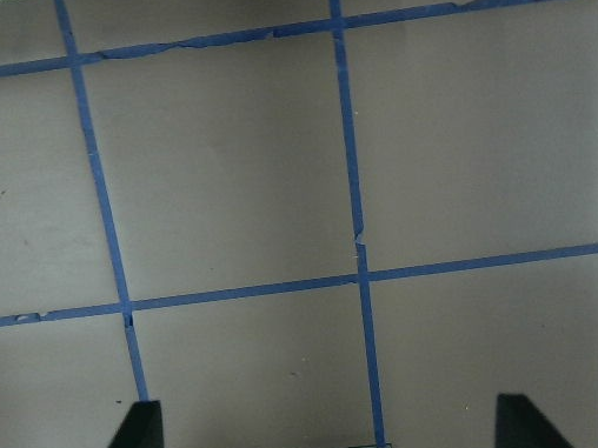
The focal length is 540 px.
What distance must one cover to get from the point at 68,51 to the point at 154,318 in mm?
267

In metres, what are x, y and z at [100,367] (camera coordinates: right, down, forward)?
(-0.205, 0.149, 0.563)

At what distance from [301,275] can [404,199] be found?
12.5 cm

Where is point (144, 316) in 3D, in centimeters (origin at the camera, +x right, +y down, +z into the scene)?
(-15.7, 9.4, 55.0)

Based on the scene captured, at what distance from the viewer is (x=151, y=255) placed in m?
0.533

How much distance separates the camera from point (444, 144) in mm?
512

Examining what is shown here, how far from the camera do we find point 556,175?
522 millimetres

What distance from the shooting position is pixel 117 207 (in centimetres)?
52.0

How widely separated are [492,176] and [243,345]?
297mm

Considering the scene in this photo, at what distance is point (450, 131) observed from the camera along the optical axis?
1.669ft

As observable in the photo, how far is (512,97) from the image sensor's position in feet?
1.647

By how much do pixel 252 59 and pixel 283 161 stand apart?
97 millimetres

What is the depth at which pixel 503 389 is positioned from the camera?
57.8cm

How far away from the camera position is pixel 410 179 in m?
0.519

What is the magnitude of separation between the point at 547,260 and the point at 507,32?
22.3 centimetres

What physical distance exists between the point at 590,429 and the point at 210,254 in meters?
0.446

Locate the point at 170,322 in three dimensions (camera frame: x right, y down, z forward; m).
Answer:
(-0.131, 0.100, 0.552)

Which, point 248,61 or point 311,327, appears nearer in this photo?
point 248,61

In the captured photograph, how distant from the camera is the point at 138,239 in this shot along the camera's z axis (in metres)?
0.529

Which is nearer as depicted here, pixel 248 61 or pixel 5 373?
pixel 248 61
